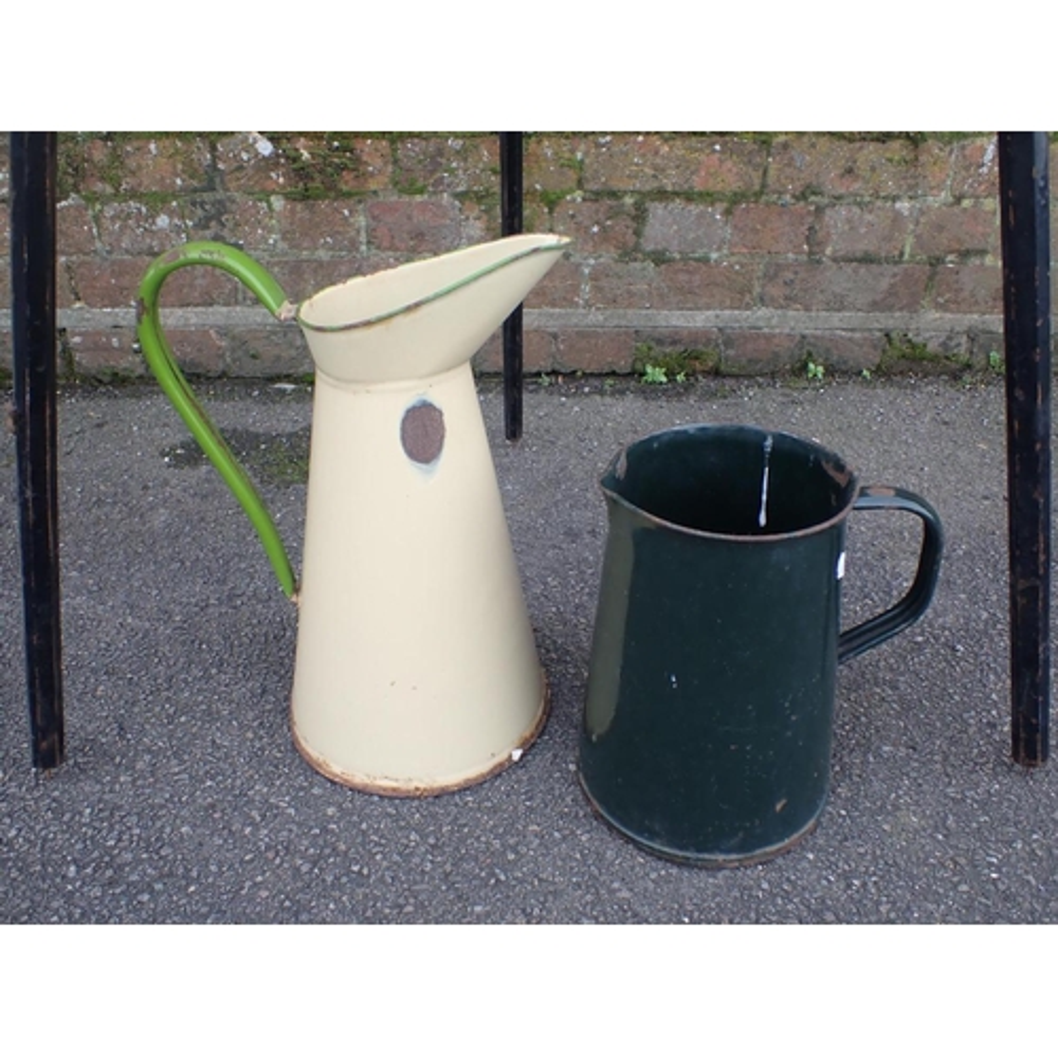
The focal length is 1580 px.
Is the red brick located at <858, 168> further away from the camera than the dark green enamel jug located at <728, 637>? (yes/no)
Yes.
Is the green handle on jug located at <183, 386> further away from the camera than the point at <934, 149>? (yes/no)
No.
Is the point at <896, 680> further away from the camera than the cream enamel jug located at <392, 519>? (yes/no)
Yes.
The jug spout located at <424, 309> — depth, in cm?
107.2 cm, roughly.
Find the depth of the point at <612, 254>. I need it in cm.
Looks like 190.7 cm.
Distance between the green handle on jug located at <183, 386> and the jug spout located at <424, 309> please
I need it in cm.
Roughly 23.8 cm.
